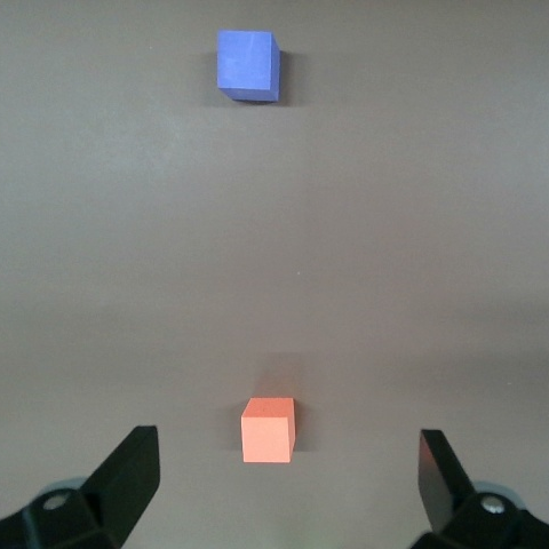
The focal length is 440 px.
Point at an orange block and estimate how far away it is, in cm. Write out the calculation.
Position in the image: (268, 428)
Endpoints: (268, 397), (268, 462)
Apparent span = 462 - 397 = 65 px
True span ~ 8.4 cm
Depth = focal length * true span / apparent span = 440 * 8.4 / 65 = 56.9 cm
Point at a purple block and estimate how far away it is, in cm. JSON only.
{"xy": [248, 63], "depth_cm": 48.2}
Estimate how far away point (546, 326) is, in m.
0.579
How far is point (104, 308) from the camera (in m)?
0.604
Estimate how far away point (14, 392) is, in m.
0.632
